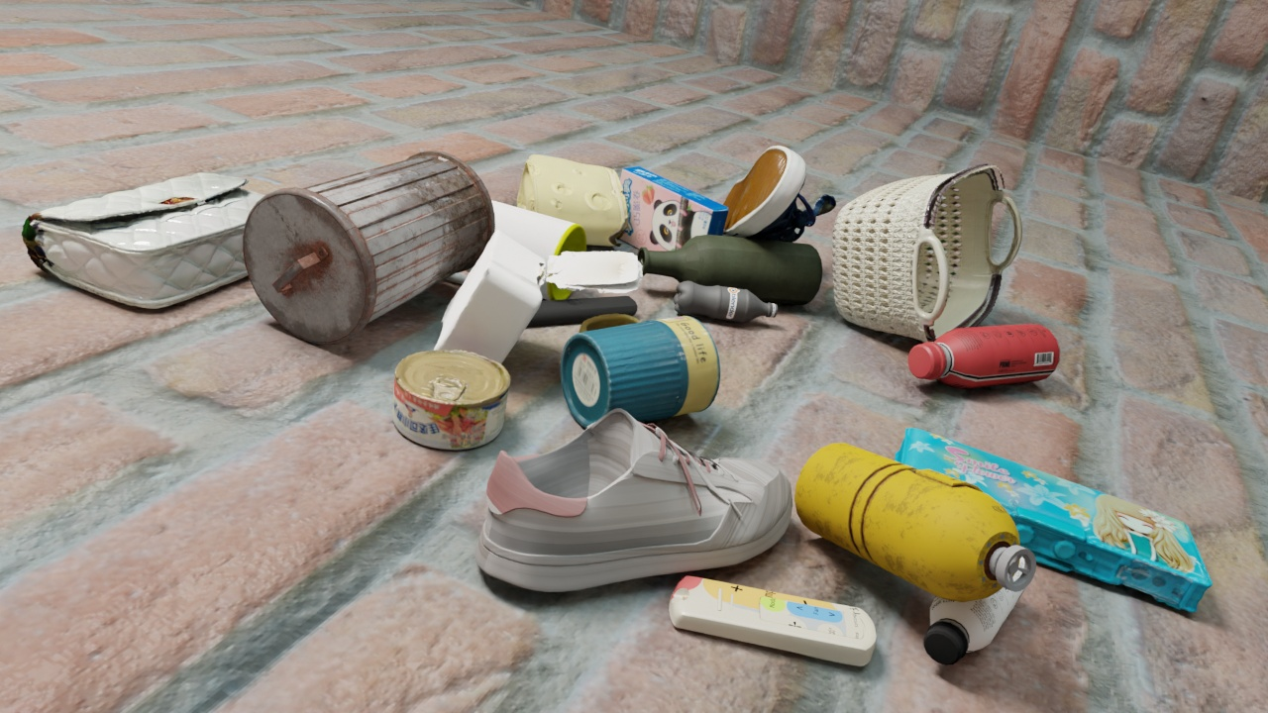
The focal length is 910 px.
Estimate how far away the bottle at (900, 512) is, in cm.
58.2
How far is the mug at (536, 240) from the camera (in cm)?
93.2
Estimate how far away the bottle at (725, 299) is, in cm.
96.7
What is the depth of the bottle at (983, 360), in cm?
93.7
